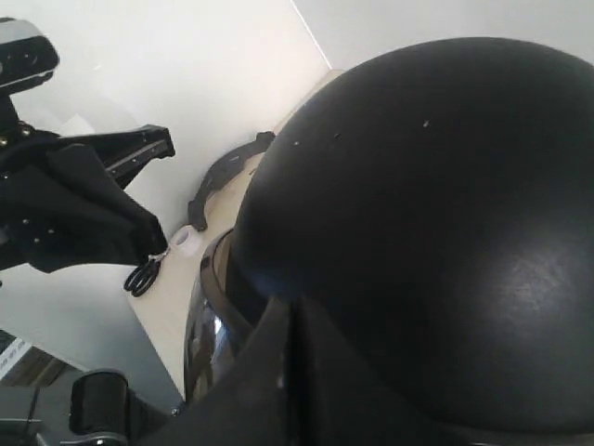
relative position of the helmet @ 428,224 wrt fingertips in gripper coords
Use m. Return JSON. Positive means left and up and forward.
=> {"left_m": -0.047, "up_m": 0.011, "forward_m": 0.043}
